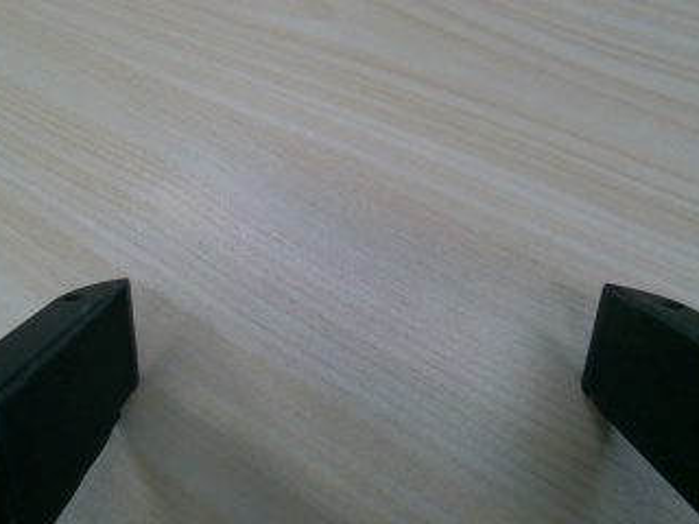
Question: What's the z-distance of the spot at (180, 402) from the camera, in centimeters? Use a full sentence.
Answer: The spot at (180, 402) sits 10.1 centimeters from the camera.

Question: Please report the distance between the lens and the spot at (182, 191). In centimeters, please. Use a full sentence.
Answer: The depth of the spot at (182, 191) is 12.7 centimeters.

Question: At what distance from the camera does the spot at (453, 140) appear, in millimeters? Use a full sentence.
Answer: The spot at (453, 140) is at a depth of 137 millimeters.

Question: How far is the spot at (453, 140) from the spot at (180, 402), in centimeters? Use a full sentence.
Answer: The Euclidean distance from the spot at (453, 140) to the spot at (180, 402) measures 10.0 centimeters.

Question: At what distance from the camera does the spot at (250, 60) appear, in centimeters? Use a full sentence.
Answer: The distance from the camera to the spot at (250, 60) is 15.0 centimeters.

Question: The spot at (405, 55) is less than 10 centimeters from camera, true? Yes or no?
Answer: No.

